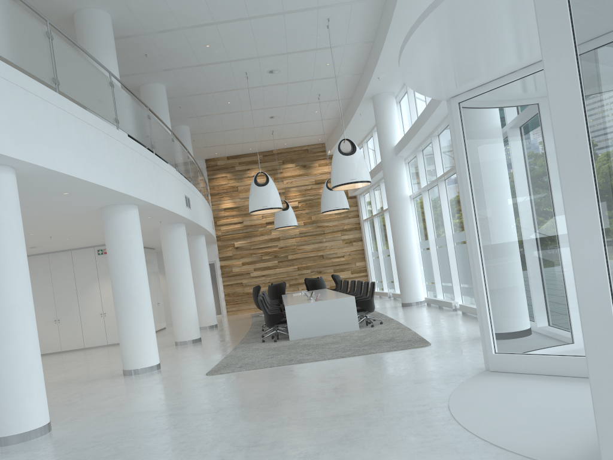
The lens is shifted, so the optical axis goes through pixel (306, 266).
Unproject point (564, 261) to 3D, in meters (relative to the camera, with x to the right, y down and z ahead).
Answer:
(2.55, -0.05, 5.25)

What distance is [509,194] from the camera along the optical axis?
5.62m

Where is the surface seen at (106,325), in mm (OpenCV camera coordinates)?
(-6110, 1791, 16199)

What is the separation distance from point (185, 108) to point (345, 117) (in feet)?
18.6

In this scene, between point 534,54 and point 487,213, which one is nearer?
point 534,54

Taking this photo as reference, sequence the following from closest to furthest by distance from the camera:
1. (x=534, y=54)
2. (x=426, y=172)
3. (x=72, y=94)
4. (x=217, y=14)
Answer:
(x=534, y=54), (x=72, y=94), (x=217, y=14), (x=426, y=172)

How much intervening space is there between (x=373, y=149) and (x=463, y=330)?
12.0m

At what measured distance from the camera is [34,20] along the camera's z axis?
6.72 meters

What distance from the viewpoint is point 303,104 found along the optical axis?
1698cm

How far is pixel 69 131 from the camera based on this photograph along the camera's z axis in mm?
7116

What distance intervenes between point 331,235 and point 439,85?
17.0m

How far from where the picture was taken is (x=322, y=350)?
9.19 metres

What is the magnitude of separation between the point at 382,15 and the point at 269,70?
349 cm

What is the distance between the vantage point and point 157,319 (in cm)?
1941

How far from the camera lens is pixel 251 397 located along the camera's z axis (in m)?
6.43

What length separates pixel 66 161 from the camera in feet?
22.7

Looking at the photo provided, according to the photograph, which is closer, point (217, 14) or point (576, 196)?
point (576, 196)

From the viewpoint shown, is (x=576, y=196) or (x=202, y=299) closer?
(x=576, y=196)

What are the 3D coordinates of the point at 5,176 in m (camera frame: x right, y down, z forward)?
(-3.41, -1.02, 6.01)

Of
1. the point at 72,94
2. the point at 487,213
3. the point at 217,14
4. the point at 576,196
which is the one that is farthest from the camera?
the point at 217,14

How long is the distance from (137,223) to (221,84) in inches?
240

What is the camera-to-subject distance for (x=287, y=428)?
493 centimetres

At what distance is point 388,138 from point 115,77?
27.1 feet
